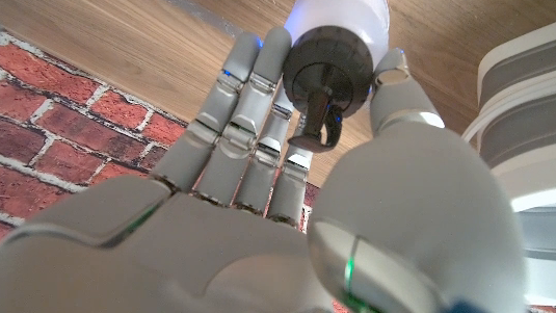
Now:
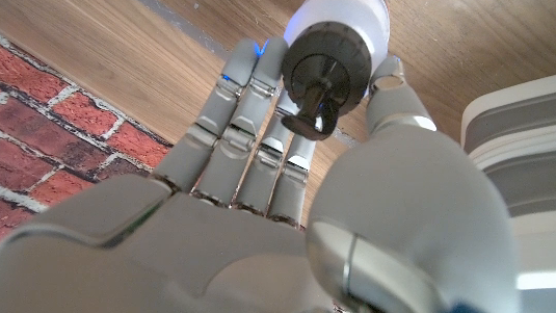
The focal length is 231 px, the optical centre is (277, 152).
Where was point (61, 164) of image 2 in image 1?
[109, 157]
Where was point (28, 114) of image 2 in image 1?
[72, 116]
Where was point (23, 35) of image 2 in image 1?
[54, 44]
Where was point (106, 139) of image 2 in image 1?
[141, 131]
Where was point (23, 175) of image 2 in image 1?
[80, 170]
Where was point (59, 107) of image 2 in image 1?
[96, 106]
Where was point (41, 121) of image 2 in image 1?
[83, 121]
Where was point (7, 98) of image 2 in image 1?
[53, 104]
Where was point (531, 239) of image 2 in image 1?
[537, 168]
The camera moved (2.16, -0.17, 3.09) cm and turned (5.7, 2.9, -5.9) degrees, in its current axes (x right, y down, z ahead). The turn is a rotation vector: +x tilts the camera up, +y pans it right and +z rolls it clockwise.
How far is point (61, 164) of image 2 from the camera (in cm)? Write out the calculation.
In image 1: (109, 157)
Lens distortion: small
With the camera's turn undone = (109, 157) rotated by (-5.7, -2.9, 5.9) degrees = (89, 162)
Shift in x = 89 − 61 = 28 px
Pixels from centre = 89 − 277 = -188 px
Depth = (focal length × move right − pixels from centre × move ahead) / shift = (231 × 2.16 − (-188) × 3.09) / 28 = (498.96 − (-580.92)) / 28 = 1079.88 / 28 = 38.6 cm
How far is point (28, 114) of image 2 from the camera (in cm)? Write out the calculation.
In image 1: (72, 116)
Lens distortion: small
With the camera's turn undone = (72, 116) rotated by (-5.7, -2.9, 5.9) degrees = (57, 116)
Shift in x = 57 − 28 = 29 px
Pixels from centre = 57 − 277 = -220 px
Depth = (focal length × move right − pixels from centre × move ahead) / shift = (231 × 2.16 − (-220) × 3.09) / 29 = (498.96 − (-679.8)) / 29 = 1178.76 / 29 = 40.6 cm
